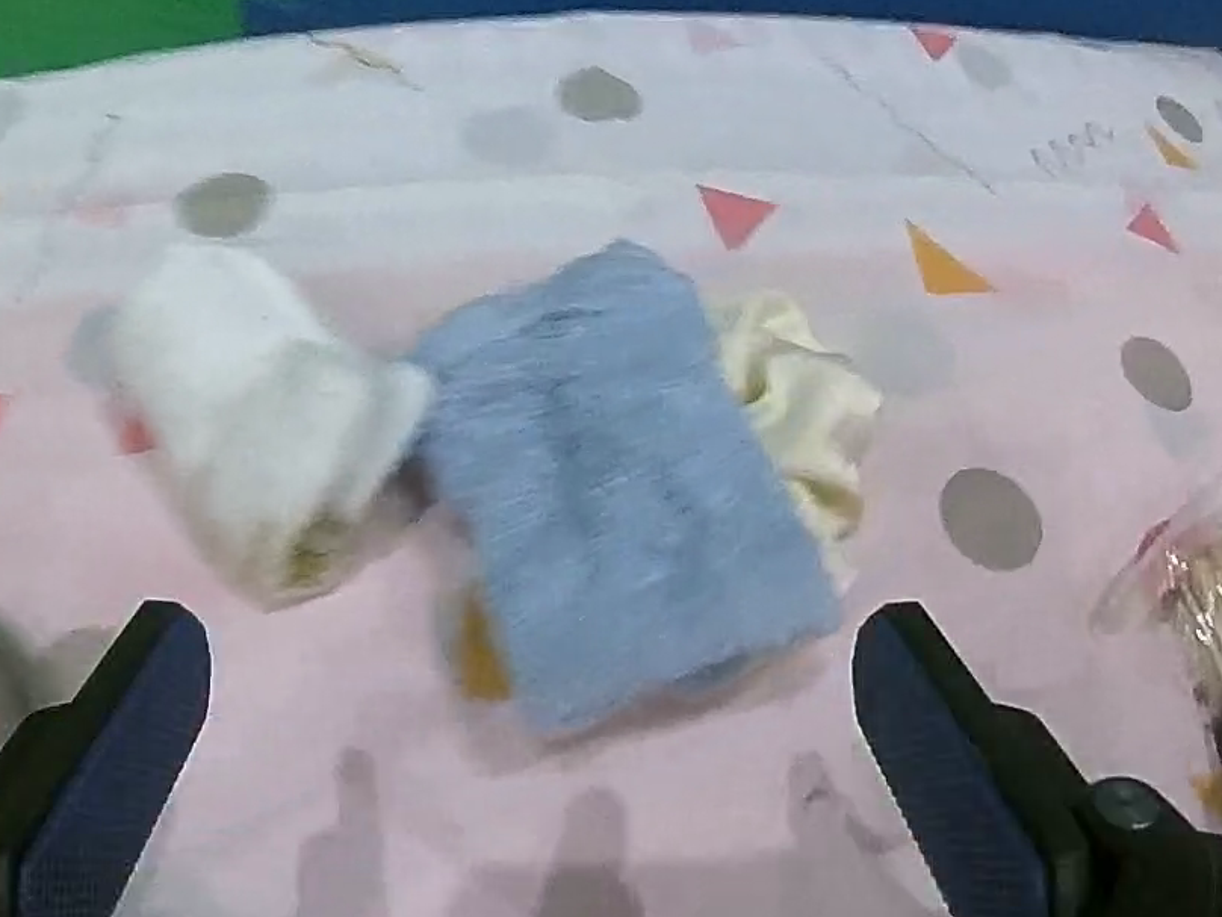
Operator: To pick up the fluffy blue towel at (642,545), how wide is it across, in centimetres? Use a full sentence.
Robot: From the image, the width of the fluffy blue towel at (642,545) is estimated at 5.8 centimetres.
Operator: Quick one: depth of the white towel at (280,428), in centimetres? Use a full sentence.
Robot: Seen from the camera, the white towel at (280,428) lies at a depth of 18.8 centimetres.
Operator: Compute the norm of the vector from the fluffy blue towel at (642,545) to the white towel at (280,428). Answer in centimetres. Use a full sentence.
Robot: The direct distance between the fluffy blue towel at (642,545) and the white towel at (280,428) works out to 7.8 centimetres.
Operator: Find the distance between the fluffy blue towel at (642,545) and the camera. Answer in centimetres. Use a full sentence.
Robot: The fluffy blue towel at (642,545) is at a depth of 16.5 centimetres.
